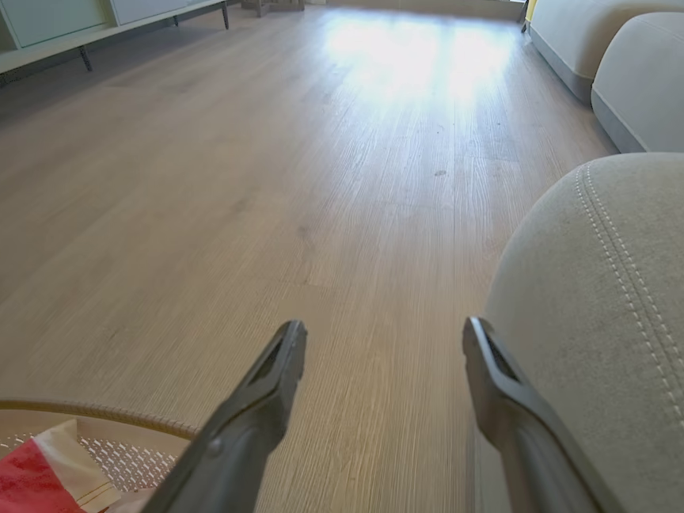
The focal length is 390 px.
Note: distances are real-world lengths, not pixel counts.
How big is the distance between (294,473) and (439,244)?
47.5 centimetres

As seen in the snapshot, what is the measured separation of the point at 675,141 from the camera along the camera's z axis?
730 mm

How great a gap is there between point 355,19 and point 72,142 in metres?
1.921

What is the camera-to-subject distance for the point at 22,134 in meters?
1.163

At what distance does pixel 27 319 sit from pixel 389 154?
82.2 cm

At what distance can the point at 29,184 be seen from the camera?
3.127 feet

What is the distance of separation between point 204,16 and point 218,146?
179.9cm

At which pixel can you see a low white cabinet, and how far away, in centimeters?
(32,15), 116.4 centimeters

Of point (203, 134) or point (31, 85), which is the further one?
point (31, 85)

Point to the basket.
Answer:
[32,415]

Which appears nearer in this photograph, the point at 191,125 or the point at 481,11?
the point at 191,125

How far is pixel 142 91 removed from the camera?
1.422m

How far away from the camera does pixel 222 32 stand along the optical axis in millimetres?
2143

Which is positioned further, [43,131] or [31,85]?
[31,85]

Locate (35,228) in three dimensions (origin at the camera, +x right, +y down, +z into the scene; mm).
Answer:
(-603, -55, 819)

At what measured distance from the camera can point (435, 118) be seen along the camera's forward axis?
1.233 meters

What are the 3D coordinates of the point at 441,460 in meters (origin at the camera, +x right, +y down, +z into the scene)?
(0.116, 0.240, 0.445)

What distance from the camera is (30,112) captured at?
129.7 centimetres

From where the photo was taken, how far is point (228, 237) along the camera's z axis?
78.1cm
